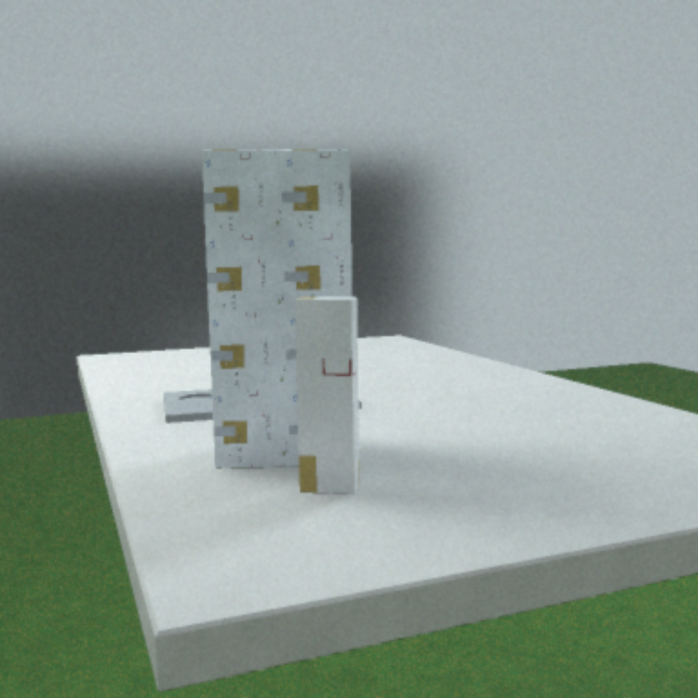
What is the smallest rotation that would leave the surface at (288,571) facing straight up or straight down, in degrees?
0
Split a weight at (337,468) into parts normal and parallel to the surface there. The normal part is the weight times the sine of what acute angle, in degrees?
0
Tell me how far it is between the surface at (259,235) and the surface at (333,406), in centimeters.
14.6
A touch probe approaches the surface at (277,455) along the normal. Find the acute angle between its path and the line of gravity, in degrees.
90
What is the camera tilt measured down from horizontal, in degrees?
8
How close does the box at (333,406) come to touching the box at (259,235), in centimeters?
4.5
